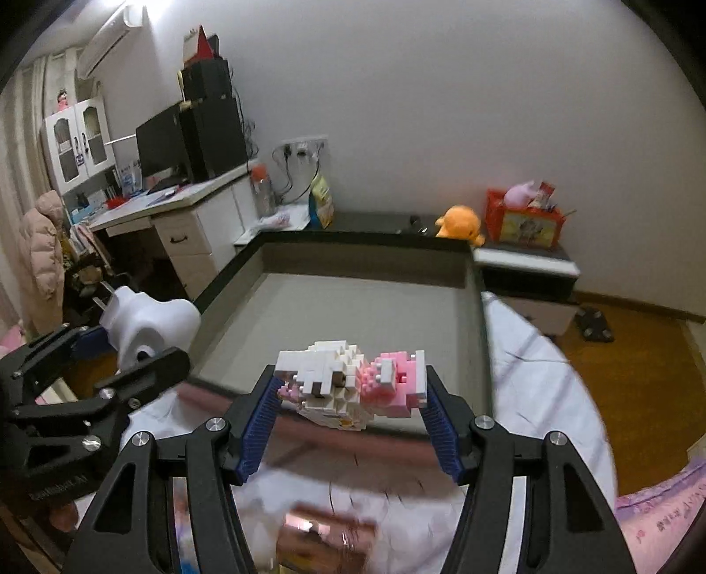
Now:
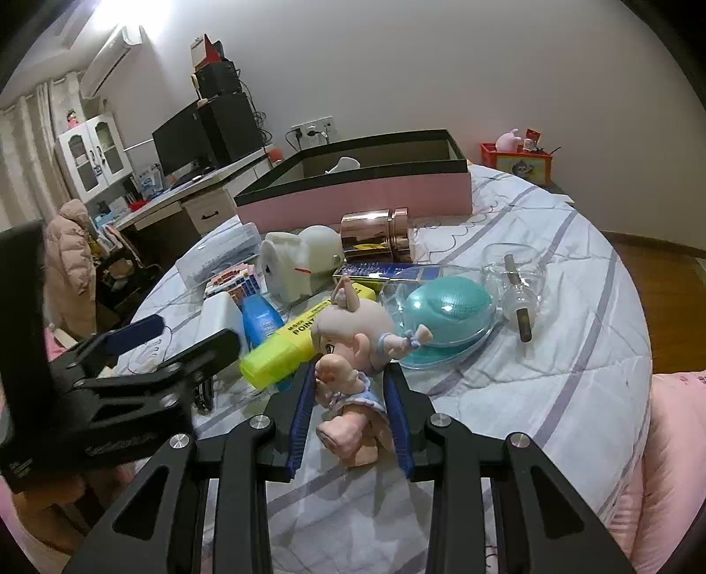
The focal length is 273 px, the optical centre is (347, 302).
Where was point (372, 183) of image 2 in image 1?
[332, 432]
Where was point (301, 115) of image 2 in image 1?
[293, 131]
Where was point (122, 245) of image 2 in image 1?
[94, 250]
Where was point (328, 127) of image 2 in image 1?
[321, 149]
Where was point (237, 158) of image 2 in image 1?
[215, 175]
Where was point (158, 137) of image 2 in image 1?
[140, 135]
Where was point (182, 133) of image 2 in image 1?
[165, 135]
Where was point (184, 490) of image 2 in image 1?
on the gripper
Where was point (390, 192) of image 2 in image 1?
[360, 444]
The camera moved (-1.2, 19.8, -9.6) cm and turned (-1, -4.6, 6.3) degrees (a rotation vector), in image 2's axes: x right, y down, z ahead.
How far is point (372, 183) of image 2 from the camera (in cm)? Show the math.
In image 1: (332, 432)
Lens distortion: too large to triangulate
Depth by eye ≈ 25.5 cm
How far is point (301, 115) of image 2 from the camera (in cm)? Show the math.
In image 1: (293, 131)
Lens distortion: too large to triangulate
Depth by eye ≈ 118.2 cm
